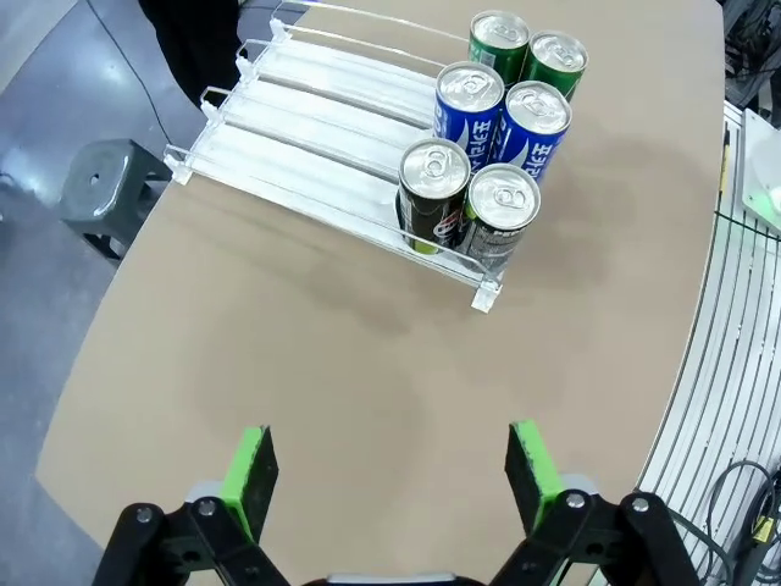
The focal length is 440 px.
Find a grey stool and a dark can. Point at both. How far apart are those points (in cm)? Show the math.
Grey stool: at (106, 200), depth ≈ 99.0 cm
Dark can: at (435, 170), depth ≈ 30.8 cm
Difference across the image ≈ 82.0 cm
Depth difference = 99.0 − 30.8 = 68.2 cm
Total distance = √(difference across the image² + depth difference²) = √(82.0² + 68.2²) = 106.7 cm
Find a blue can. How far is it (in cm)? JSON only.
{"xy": [470, 90], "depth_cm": 30.3}
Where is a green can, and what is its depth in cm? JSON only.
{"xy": [497, 33], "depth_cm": 31.9}
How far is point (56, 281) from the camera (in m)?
1.397
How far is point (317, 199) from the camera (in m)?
0.430
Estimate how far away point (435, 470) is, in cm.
37.3
